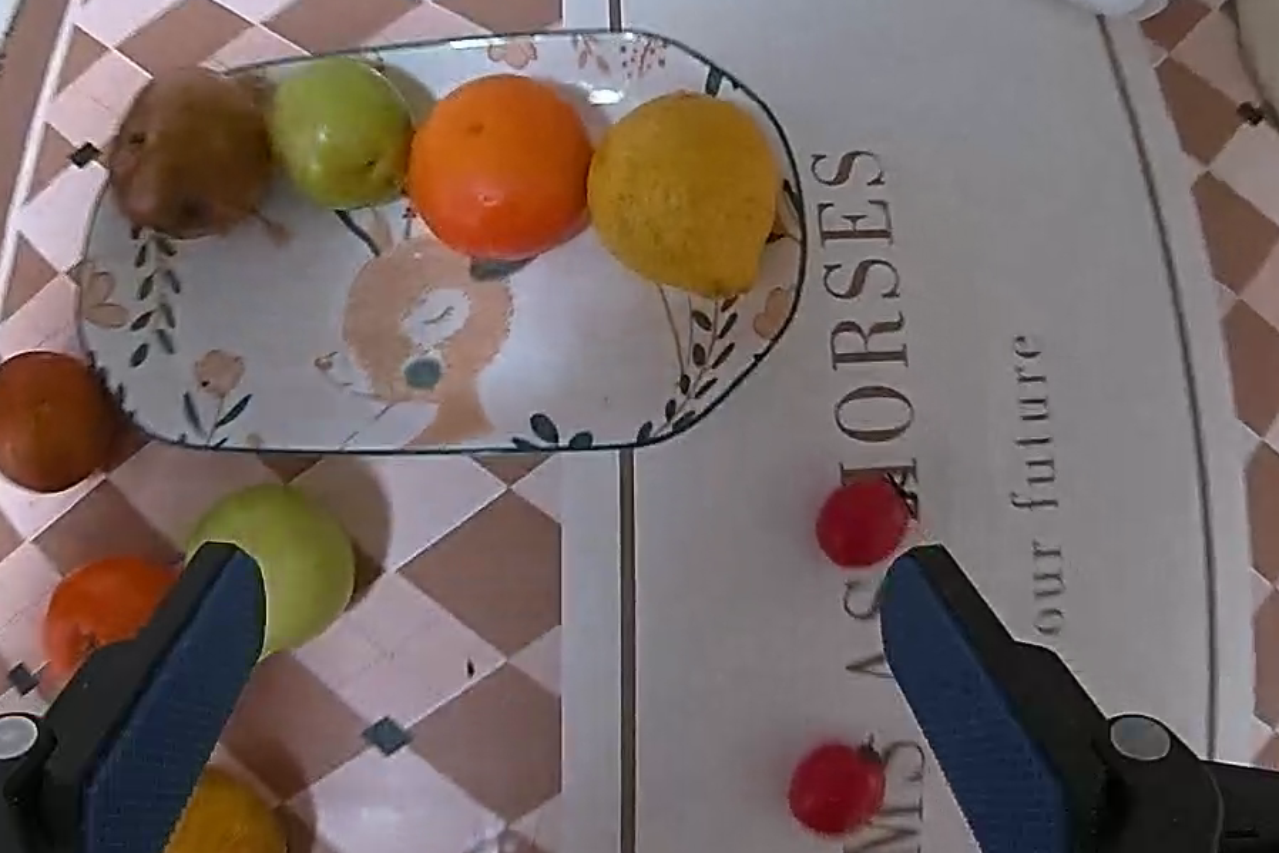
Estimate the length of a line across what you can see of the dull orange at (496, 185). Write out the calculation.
True span: about 6.3 cm
Endpoints: (489, 259), (508, 74)
Apparent span = sqrt((508 - 489)^2 + (259 - 74)^2) = 186 px
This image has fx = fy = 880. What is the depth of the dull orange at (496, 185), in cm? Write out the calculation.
Depth = focal length * true span / apparent span = 880 * 6.3 / 186 = 29.8 cm
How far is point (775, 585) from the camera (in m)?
0.284
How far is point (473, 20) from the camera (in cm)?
36.6
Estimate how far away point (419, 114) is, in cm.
33.6
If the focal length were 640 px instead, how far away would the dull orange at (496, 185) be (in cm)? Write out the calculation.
Depth = focal length * true span / apparent span = 640 * 6.3 / 186 = 21.7 cm
